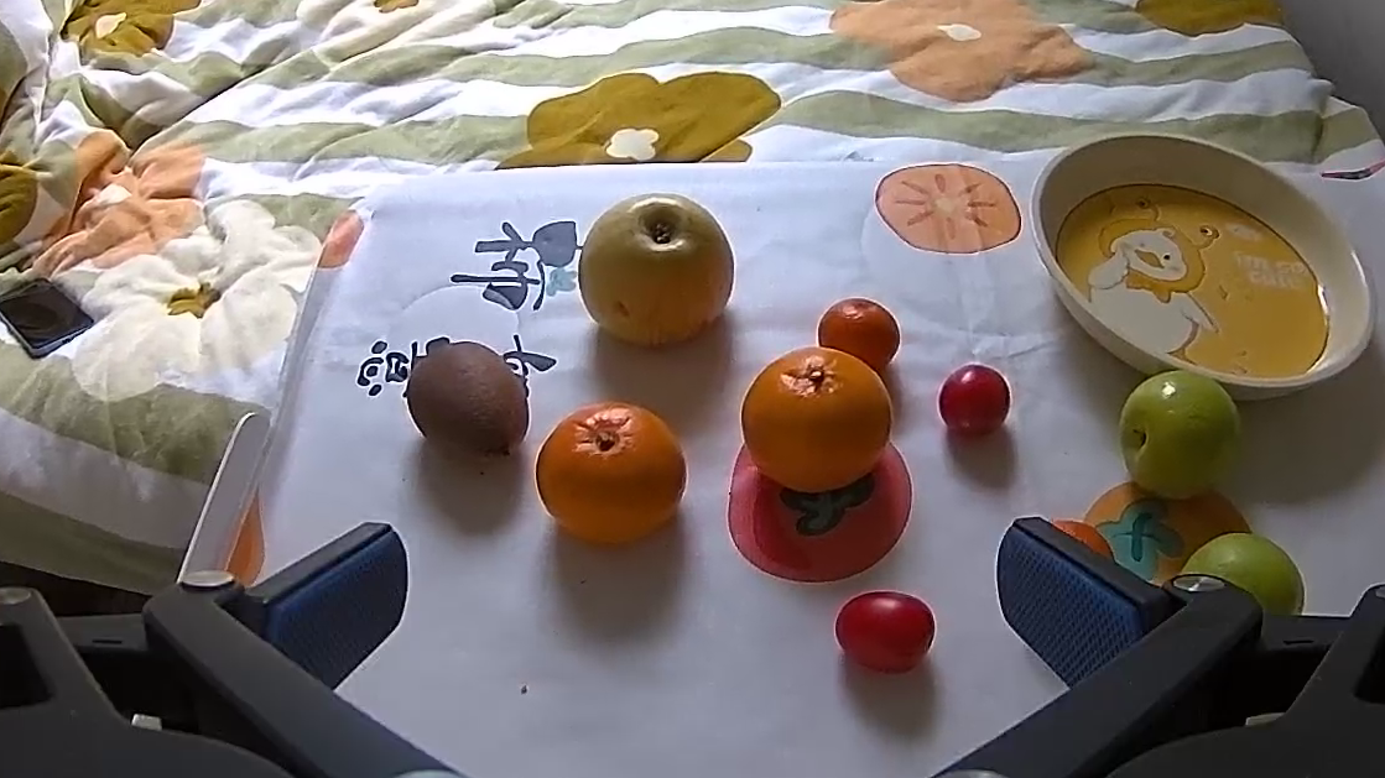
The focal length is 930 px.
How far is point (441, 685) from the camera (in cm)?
32.5
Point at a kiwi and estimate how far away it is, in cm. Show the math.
Position in the image: (465, 398)
Endpoints: (407, 378), (527, 413)
Size in pixels = √((527 − 407)² + (413 − 378)²) = 125 px
Actual size ≈ 5.6 cm
Distance from the camera = focal length × actual size / size in pixels = 930 × 5.6 / 125 = 41.7 cm
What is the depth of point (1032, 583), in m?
0.128
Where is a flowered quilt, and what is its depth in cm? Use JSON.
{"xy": [149, 124], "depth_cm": 99.2}
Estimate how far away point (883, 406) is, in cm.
36.7
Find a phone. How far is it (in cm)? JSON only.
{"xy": [38, 314], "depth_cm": 76.7}
